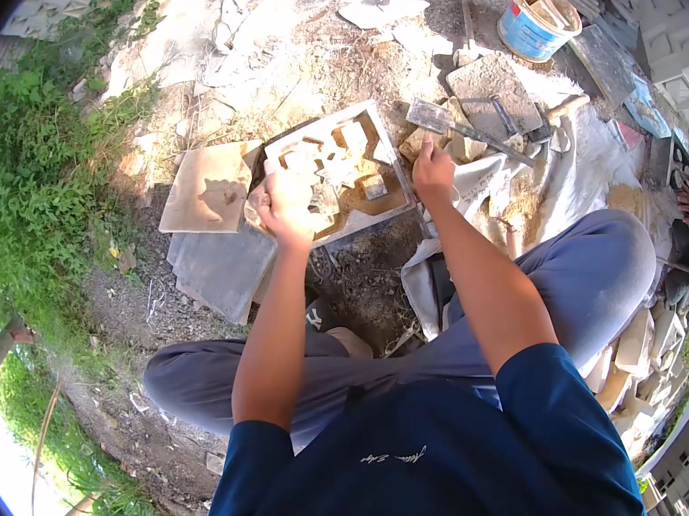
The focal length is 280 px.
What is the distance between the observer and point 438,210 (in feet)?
1.329

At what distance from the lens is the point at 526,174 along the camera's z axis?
559 mm

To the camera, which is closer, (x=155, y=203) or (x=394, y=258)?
(x=394, y=258)

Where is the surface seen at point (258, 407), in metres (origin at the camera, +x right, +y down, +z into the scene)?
(-0.109, 0.185, 0.297)

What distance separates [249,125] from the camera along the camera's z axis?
0.644m

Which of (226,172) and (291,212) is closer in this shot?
(291,212)

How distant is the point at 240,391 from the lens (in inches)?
12.19

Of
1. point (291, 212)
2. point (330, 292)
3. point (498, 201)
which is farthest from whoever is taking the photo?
point (330, 292)

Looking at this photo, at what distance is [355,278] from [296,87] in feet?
1.695

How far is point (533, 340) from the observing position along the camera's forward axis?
225 millimetres

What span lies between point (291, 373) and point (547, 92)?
858 millimetres

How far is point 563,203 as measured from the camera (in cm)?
53.0

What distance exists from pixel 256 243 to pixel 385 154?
349 mm

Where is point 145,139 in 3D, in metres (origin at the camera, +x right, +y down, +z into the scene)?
(-0.656, -0.390, 0.672)

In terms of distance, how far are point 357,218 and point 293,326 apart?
0.246 metres

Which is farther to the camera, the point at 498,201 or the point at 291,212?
the point at 498,201

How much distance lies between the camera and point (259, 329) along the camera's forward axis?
1.112 feet

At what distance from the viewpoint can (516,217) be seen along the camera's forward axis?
582 millimetres

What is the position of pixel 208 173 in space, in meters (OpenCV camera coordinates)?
(-0.344, -0.214, 0.617)

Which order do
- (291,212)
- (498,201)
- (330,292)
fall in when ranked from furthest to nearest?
(330,292), (498,201), (291,212)

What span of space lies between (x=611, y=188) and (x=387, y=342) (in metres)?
0.802

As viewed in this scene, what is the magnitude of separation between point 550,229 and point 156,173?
112.0 centimetres

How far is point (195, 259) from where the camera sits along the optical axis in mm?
642
